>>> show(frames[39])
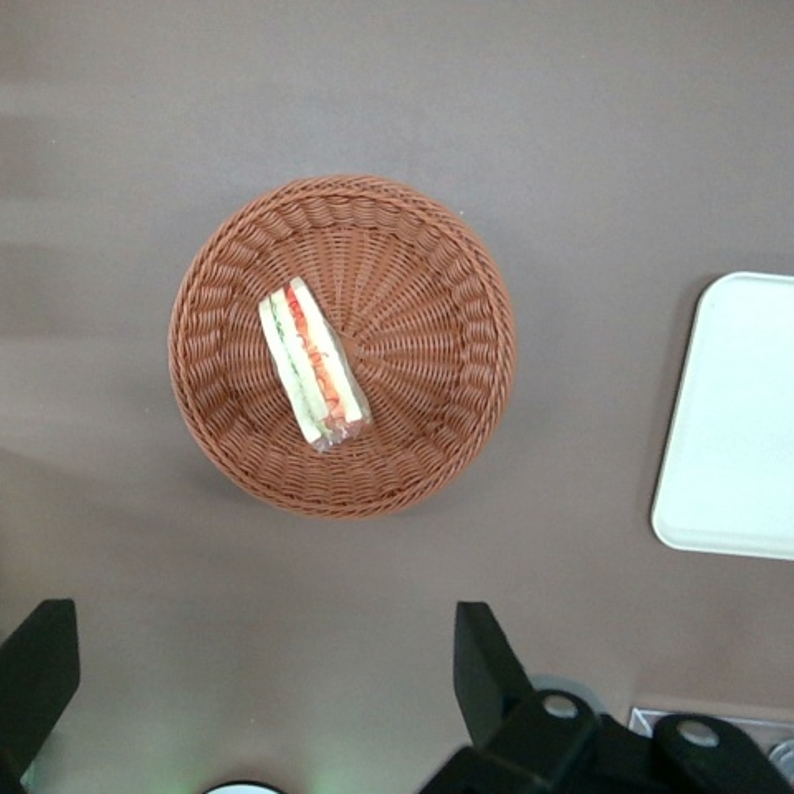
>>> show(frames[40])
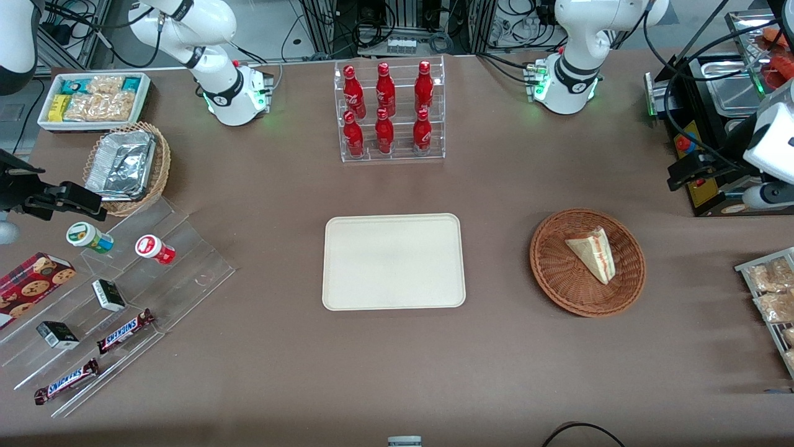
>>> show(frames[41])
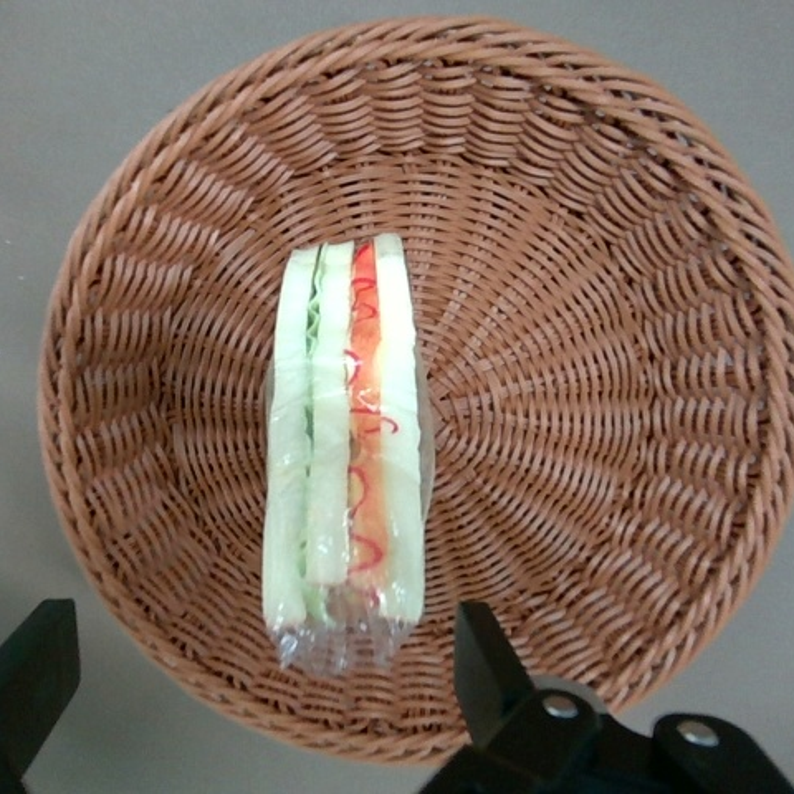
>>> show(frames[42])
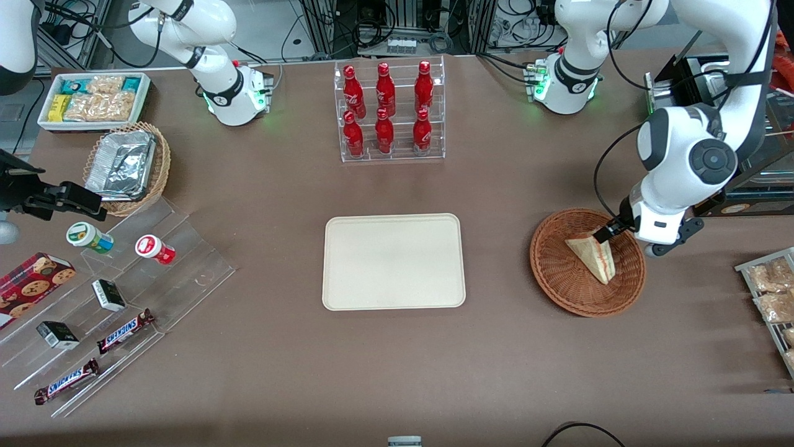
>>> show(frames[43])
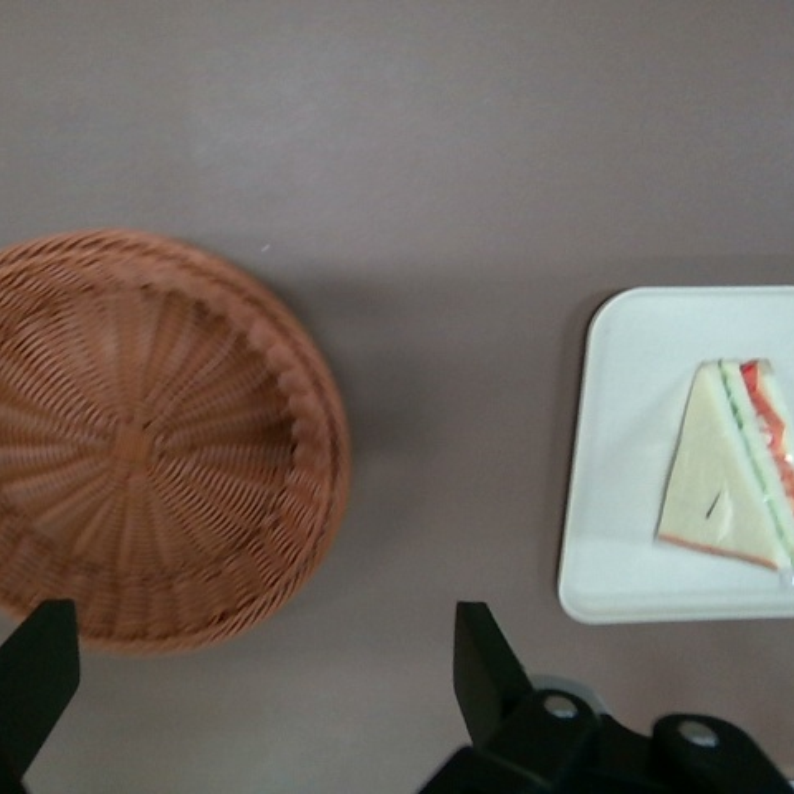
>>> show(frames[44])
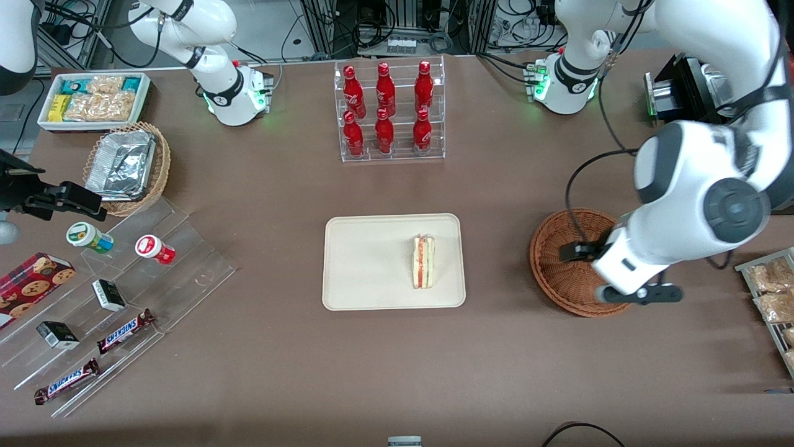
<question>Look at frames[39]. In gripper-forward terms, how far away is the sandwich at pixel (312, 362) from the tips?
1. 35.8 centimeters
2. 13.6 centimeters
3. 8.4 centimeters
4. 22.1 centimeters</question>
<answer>1.</answer>
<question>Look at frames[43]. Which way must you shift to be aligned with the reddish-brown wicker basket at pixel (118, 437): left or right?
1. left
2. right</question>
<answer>1.</answer>
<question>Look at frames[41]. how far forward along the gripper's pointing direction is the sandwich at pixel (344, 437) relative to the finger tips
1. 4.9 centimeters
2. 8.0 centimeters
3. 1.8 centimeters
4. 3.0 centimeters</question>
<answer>1.</answer>
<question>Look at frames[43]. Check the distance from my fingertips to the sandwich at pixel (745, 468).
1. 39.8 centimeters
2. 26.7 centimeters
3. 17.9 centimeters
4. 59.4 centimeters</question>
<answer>1.</answer>
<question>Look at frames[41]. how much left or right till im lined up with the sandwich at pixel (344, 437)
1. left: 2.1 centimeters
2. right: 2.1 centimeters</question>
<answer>2.</answer>
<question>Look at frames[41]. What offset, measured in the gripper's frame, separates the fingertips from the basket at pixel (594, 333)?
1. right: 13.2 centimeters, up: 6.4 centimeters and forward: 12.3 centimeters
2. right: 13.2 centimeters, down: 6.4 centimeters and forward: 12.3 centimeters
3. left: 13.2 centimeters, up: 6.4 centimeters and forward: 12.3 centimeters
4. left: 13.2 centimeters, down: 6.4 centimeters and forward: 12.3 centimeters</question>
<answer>1.</answer>
